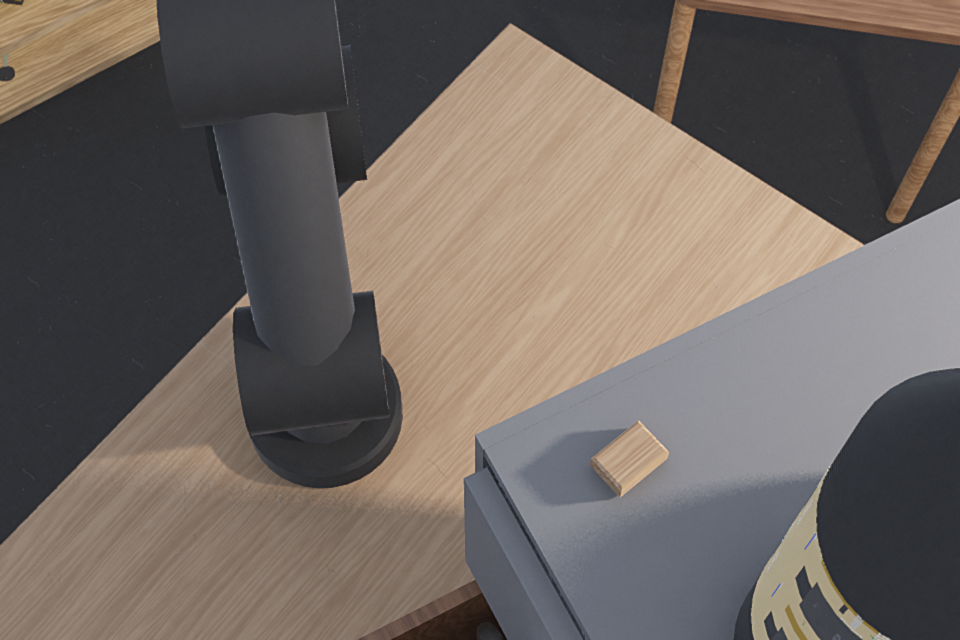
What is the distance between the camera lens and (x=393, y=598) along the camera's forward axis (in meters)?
1.114

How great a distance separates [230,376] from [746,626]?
74.6 cm

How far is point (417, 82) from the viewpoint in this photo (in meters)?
2.249

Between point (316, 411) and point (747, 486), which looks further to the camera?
point (316, 411)

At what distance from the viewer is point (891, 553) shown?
0.373 metres

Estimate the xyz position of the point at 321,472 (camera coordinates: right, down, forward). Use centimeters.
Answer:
(-12.8, 12.3, 112.6)

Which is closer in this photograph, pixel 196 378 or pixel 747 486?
pixel 747 486

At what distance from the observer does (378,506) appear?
1.148 metres

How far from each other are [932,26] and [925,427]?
1490 mm

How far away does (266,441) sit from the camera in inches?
44.73

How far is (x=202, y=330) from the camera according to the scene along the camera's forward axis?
6.719ft

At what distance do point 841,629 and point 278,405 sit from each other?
0.671 metres

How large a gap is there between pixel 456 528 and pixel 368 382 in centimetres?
17.0

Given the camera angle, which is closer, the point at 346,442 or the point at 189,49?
the point at 189,49

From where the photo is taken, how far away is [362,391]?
3.432 ft

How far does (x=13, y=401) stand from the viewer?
1996mm

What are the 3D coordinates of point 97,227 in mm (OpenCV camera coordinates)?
(-584, -141, 2126)
